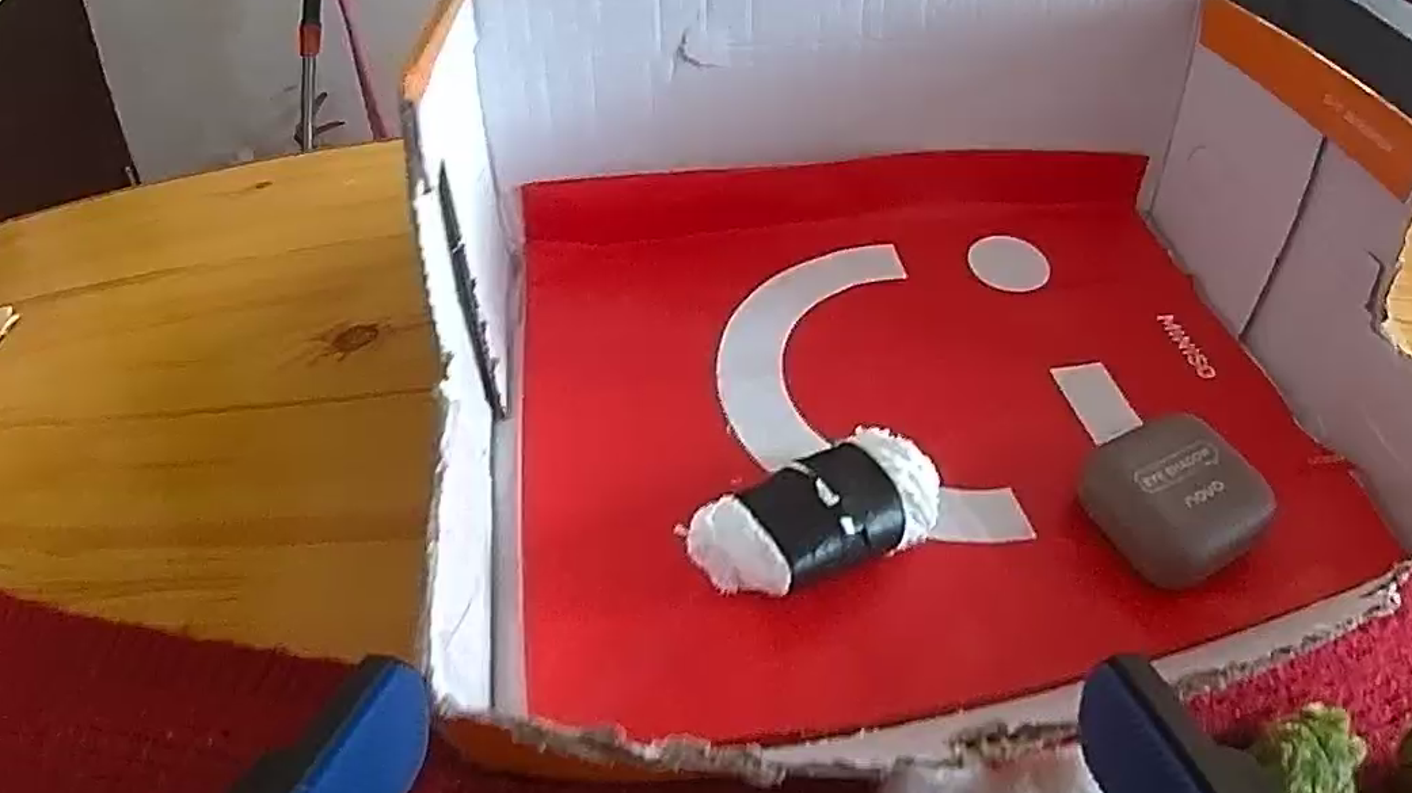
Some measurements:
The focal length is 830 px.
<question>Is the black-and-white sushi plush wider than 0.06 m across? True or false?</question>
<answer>False.</answer>
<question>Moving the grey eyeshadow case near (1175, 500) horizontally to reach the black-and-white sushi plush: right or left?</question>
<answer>Left.</answer>
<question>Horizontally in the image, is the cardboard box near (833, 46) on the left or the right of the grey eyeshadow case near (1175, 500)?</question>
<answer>Left.</answer>
